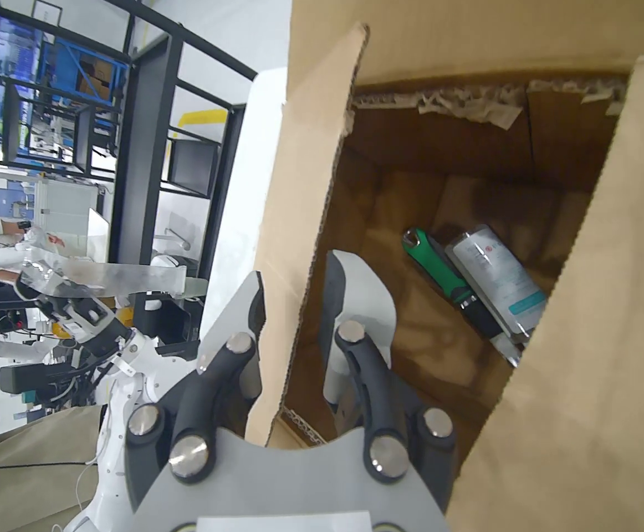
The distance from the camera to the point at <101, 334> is 34 centimetres.
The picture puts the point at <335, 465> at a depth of 6 centimetres.
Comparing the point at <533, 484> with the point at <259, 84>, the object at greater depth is the point at <259, 84>.
